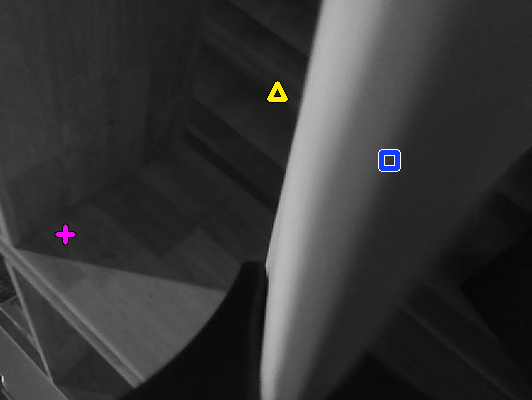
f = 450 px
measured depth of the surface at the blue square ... 4 cm
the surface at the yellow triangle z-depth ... 69 cm
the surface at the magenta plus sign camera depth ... 59 cm
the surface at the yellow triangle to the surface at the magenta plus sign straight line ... 36 cm
